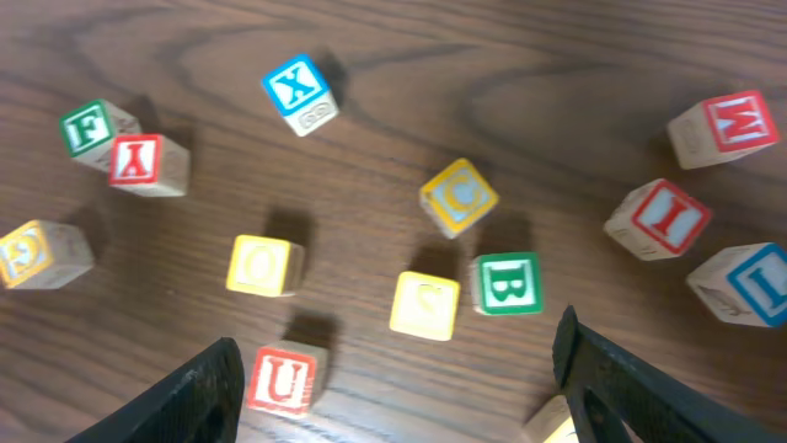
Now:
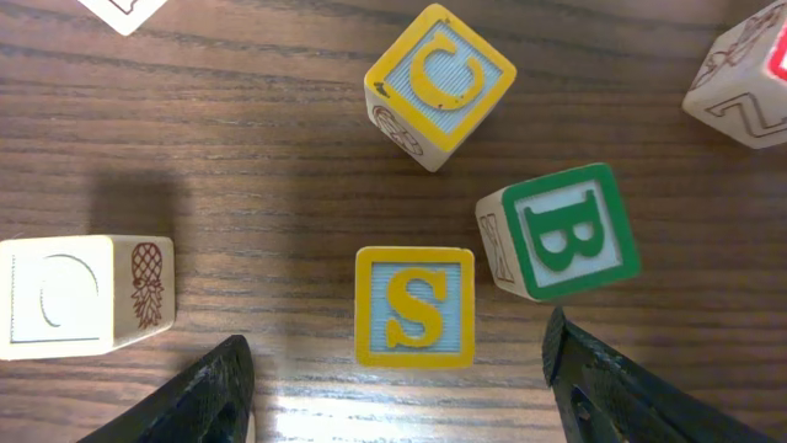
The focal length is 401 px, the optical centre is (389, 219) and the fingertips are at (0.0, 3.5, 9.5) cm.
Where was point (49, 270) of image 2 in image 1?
[254, 252]
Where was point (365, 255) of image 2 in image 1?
[404, 276]
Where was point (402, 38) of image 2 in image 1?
[444, 172]
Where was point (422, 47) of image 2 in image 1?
[452, 179]
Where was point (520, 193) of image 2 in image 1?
[488, 259]
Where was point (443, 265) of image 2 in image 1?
[443, 287]
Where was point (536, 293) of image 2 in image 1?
[488, 310]
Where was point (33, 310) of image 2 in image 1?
[246, 270]
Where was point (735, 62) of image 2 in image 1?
[625, 210]
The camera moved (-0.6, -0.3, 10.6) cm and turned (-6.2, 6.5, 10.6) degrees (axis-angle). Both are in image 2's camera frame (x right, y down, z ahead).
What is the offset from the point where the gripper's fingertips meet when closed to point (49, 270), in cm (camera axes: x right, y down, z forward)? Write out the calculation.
In image 1: (254, 252)
Lens distortion: small
Without the rotation = (254, 252) rotated by (6.2, -6.5, -10.6) degrees = (207, 239)
Parallax in x = 207 - 49 = 158 px
Pixels from centre = 207 - 389 = -182 px
Depth = (focal length * move right - pixels from centre * move ahead) / parallax = (401 * (-0.6) - (-182) * 10.6) / 158 = (-240.6 - (-1929.2)) / 158 = 1688.6 / 158 = 10.7 cm
Right of the camera = (x - centre x) * depth / focal length = (49 - 389) * 10.7 / 401 = -9.1 cm
Down from the camera = (y - centre y) * depth / focal length = (270 - 219) * 10.7 / 401 = 1.4 cm
Offset = (right, down, depth) - fingertips = (-9.1, 1.4, 10.7) - (0.0, 3.5, 9.5) = (-9.1, -2.1, 1.2) cm
Would closing now pinch that exact spot? no
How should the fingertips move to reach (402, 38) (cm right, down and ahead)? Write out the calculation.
In image 1: (444, 172)
Lens distortion: small
Without the rotation = (444, 172) rotated by (6.2, -6.5, -10.6) degrees = (385, 123)
Parallax in y = 123 - 38 = 85 px
Pixels from centre = 123 - 219 = -96 px
Depth = (focal length * move down - pixels from centre * move ahead) / parallax = (401 * (-0.3) - (-96) * 10.6) / 85 = (-120.3 - (-1017.6)) / 85 = 897.3 / 85 = 10.6 cm
Right of the camera = (x - centre x) * depth / focal length = (402 - 389) * 10.6 / 401 = 0.3 cm
Down from the camera = (y - centre y) * depth / focal length = (38 - 219) * 10.6 / 401 = -4.8 cm
Offset = (right, down, depth) - fingertips = (0.3, -4.8, 10.6) - (0.0, 3.5, 9.5) = (0.3, -8.3, 1.1) cm
Would closing now pinch that exact spot? no
